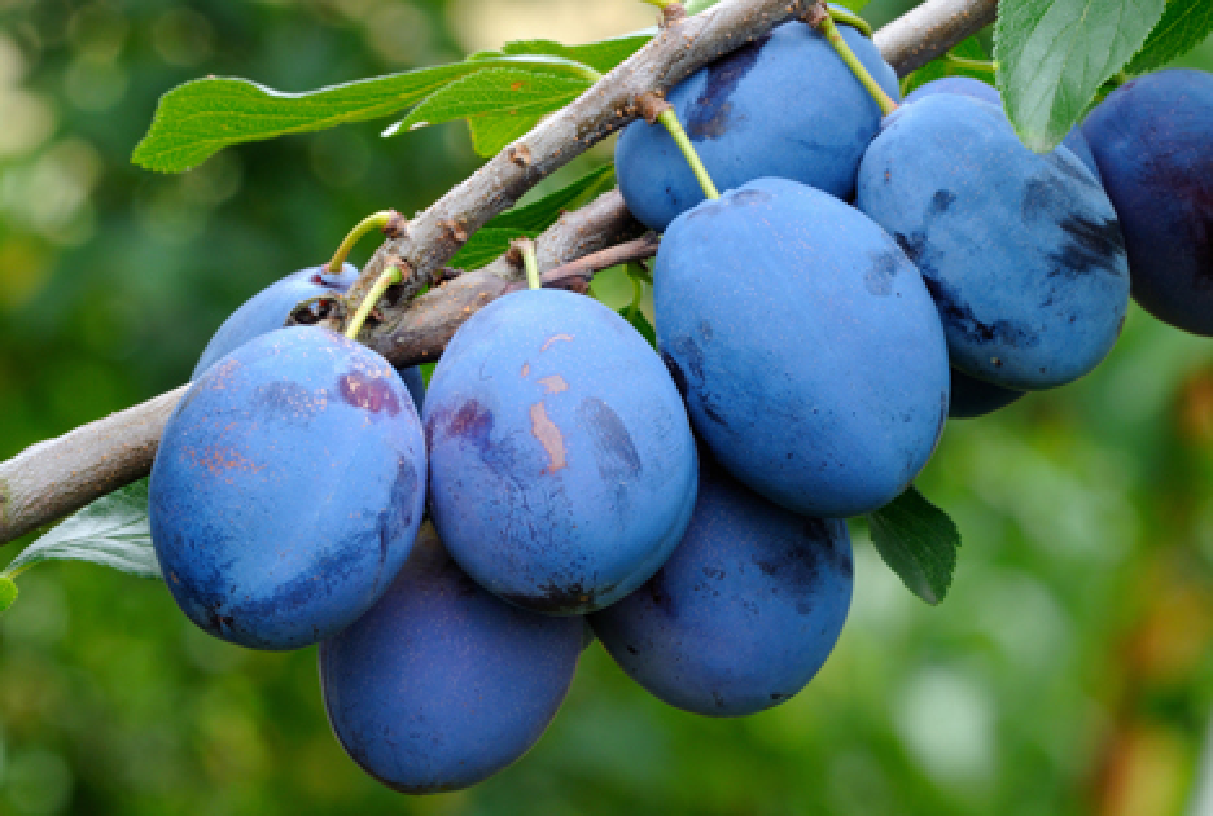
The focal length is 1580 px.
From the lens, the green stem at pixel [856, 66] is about 22.9 cm away.
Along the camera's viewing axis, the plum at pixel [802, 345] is 20.6 cm out.
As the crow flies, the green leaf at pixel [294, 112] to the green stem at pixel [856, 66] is 8.7 cm.
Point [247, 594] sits 19.4 cm from the camera.
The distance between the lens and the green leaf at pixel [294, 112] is 24.7 cm.
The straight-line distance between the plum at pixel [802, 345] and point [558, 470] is 3.6 cm.
